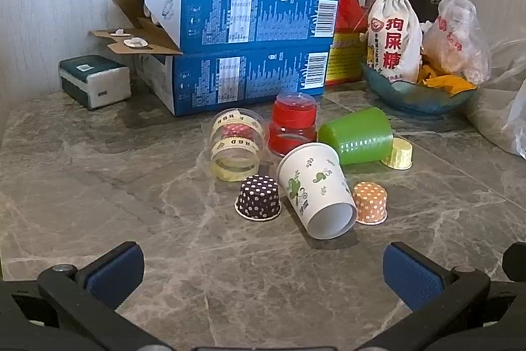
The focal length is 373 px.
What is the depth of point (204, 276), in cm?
30.9
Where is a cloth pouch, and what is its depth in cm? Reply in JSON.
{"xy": [395, 38], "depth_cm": 60.9}
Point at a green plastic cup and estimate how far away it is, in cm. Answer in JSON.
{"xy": [355, 136], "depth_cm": 45.8}
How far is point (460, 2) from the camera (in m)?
0.570
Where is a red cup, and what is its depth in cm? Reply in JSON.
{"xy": [292, 123], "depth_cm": 47.5}
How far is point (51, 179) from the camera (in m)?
0.408
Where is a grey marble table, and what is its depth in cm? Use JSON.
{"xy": [112, 186], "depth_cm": 40.9}
